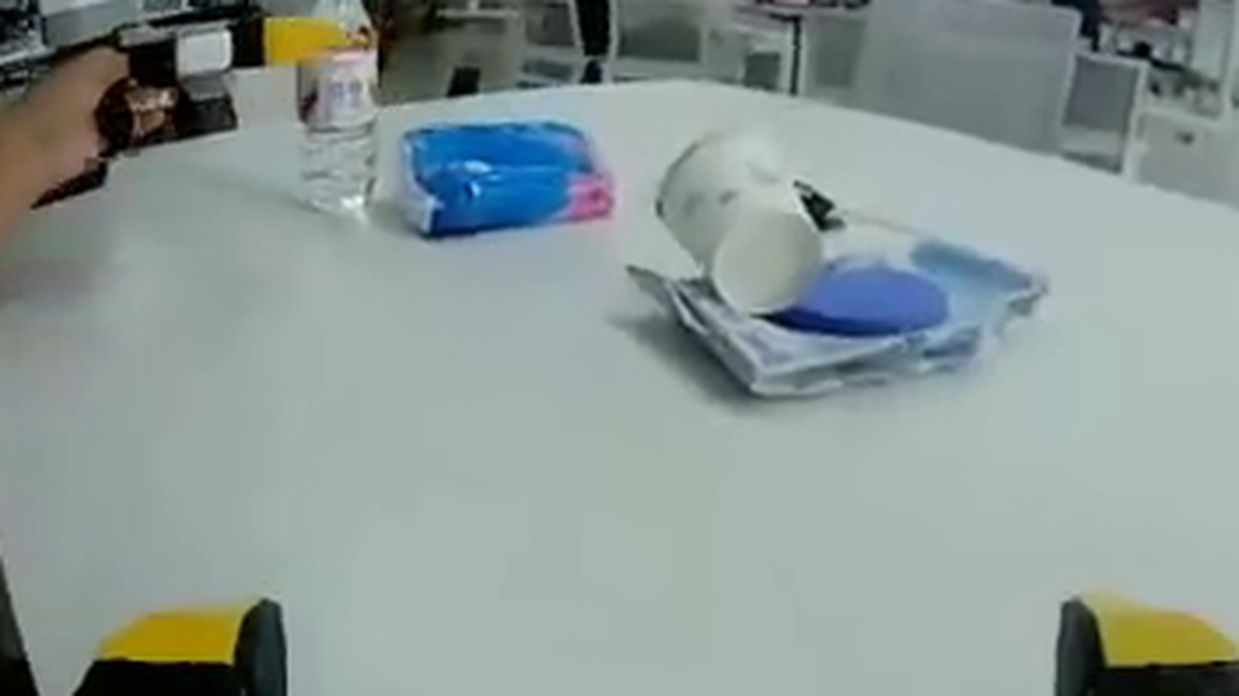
The white cup at column 733, row 208 lies at roughly 332 mm from the camera.
The white cup at column 733, row 208 measures 55 mm across.
The bottle has a depth from the camera of 456 mm.
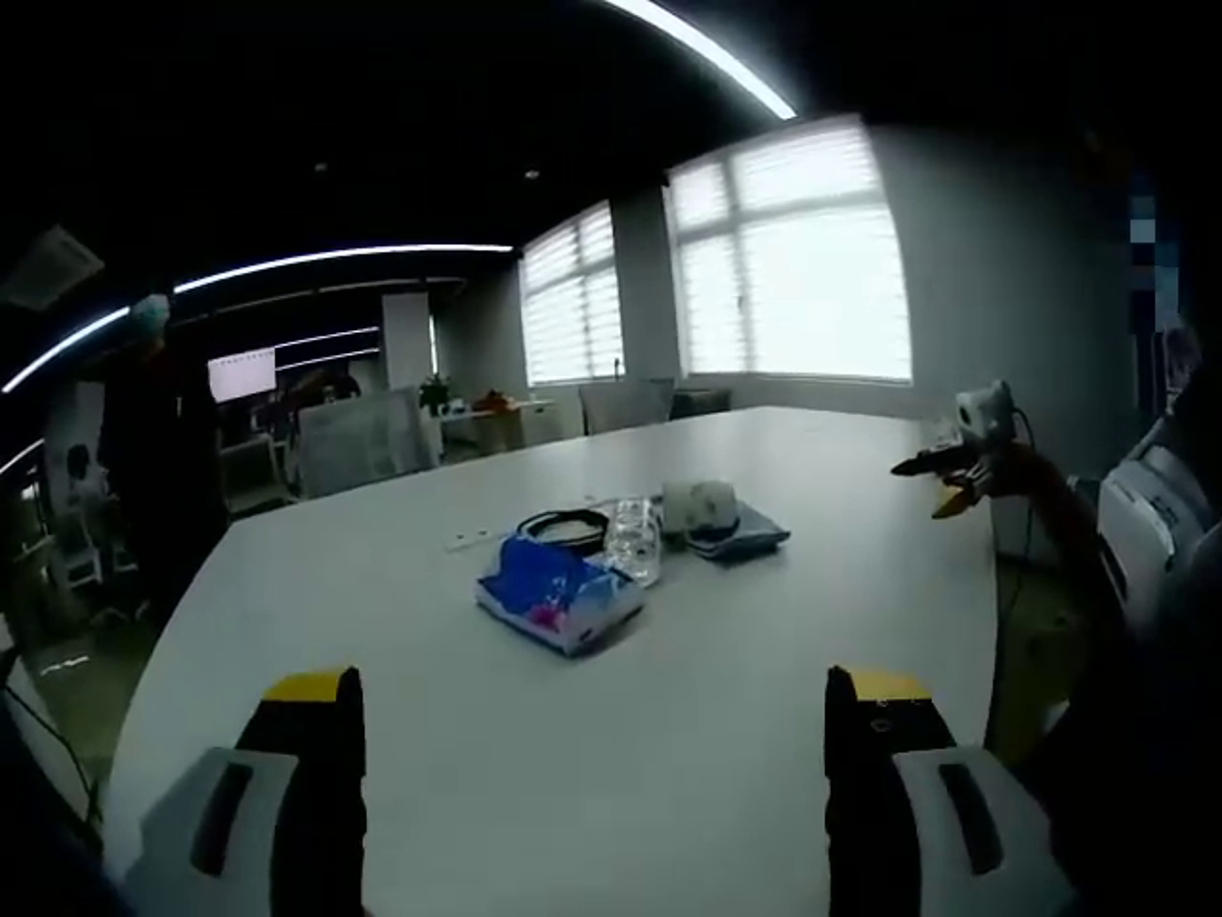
The blue tissue pack at column 548, row 593 lies at roughly 304 mm from the camera.
The blue tissue pack at column 548, row 593 measures 76 mm across.
